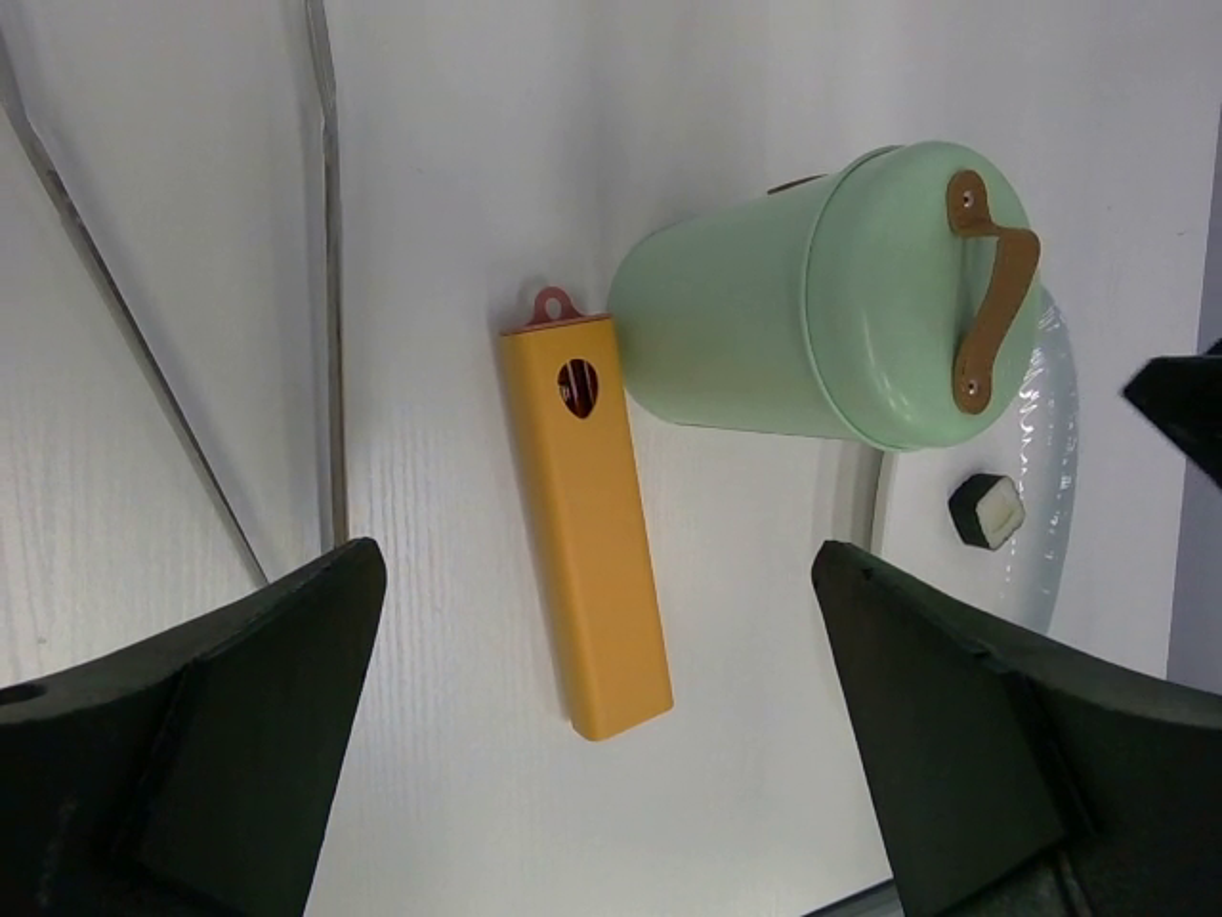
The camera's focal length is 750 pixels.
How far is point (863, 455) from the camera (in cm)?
46.6
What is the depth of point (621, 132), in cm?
36.5
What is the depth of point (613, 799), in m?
0.395
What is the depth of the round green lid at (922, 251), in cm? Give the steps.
Real size ≈ 10.1 cm
Opposite edges: (922, 144), (922, 446)
Size in pixels = 446 - 144 = 302 px
Depth = focal length × real size / size in pixels = 750 × 10.1 / 302 = 25.1 cm
